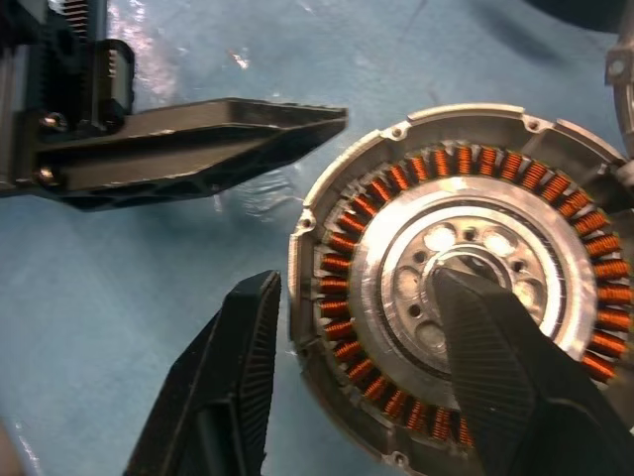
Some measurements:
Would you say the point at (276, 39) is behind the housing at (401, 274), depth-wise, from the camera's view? Yes
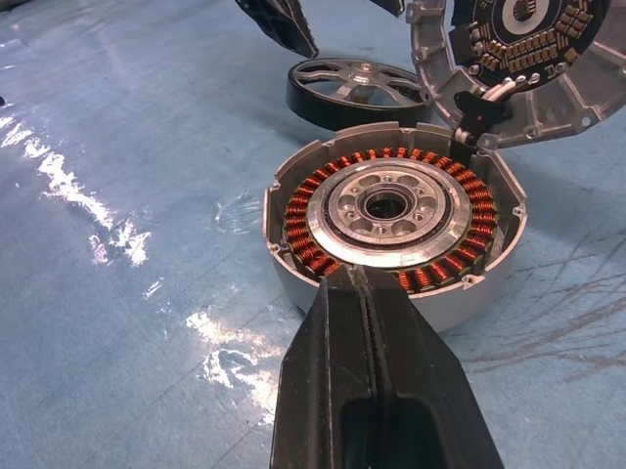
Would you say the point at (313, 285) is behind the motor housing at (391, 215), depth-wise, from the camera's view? No
